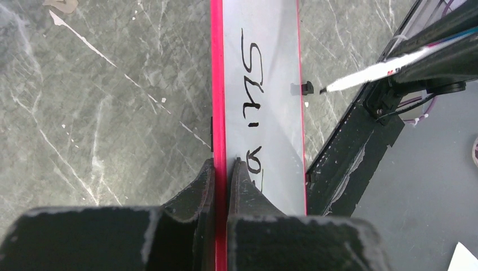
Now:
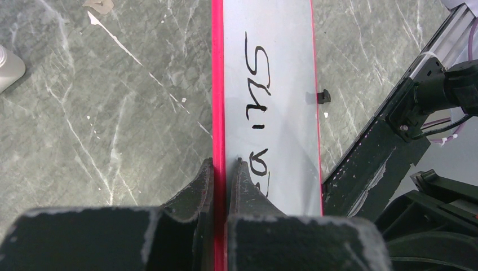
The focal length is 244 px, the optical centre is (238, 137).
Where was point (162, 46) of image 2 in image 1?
[136, 45]
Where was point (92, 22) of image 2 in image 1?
[56, 23]
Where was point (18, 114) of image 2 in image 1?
out of view
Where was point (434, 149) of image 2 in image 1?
[408, 130]
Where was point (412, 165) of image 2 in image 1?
[389, 147]
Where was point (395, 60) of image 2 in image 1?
[370, 45]
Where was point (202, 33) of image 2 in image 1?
[176, 29]
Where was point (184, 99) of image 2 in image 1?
[163, 99]
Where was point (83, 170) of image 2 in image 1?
[64, 181]
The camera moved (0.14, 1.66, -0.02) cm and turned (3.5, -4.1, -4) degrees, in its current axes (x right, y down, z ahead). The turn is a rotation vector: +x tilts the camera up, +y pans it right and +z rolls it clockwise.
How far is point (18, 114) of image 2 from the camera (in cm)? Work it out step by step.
Same point in image 1: out of view, so can't triangulate
Estimated depth ≈ 29.6 cm
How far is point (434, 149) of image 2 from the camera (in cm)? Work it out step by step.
Same point in image 1: (408, 130)
Lens distortion: small
Corrected for the turn = (408, 130) rotated by (-3.5, 4.1, 4) degrees = (435, 158)
Disparity in y = 158 − 149 = 9 px, too small to triangulate
Estimated depth ≈ 49.1 cm
